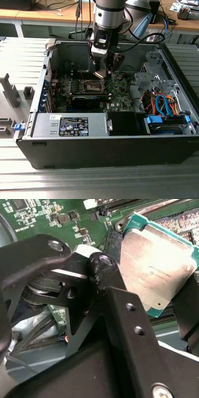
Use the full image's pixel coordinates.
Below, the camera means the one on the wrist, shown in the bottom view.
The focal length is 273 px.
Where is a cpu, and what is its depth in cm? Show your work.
Location: (156, 264)
Endpoints: (122, 238), (181, 285)
Apparent size = √((181 - 122)² + (285 - 238)²) = 75 px
Real size ≈ 4.1 cm
Distance from the camera = focal length · real size / apparent size = 273 · 4.1 / 75 = 14.9 cm
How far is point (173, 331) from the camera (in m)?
0.283
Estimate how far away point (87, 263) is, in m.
0.122
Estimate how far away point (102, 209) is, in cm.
21.8
